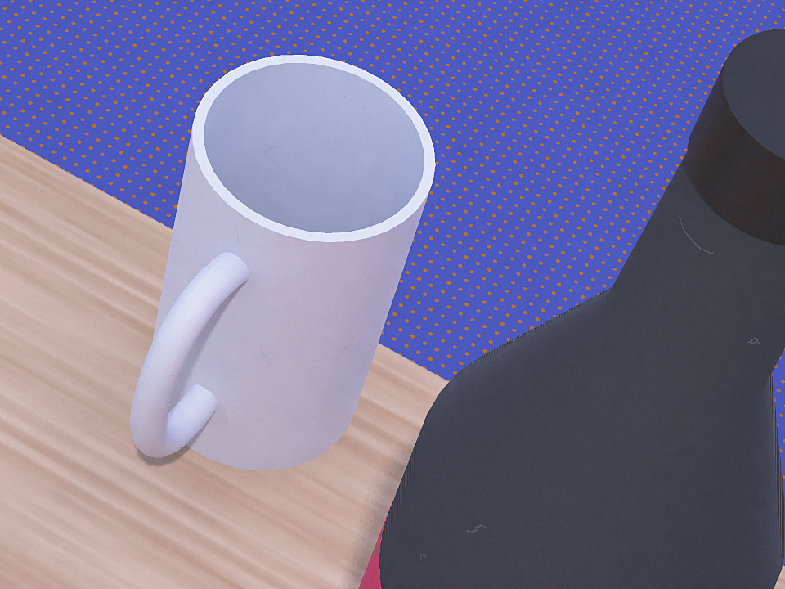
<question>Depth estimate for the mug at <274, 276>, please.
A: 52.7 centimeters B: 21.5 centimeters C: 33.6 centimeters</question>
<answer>A</answer>
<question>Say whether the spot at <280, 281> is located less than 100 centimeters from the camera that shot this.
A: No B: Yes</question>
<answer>B</answer>
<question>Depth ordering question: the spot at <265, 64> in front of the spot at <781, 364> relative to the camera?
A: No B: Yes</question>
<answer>B</answer>
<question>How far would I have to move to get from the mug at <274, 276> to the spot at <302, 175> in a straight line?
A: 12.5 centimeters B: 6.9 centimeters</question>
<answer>B</answer>
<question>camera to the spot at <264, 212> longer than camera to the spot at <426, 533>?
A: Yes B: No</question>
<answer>A</answer>
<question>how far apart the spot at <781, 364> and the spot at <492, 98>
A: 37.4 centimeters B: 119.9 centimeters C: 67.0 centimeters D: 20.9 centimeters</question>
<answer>A</answer>
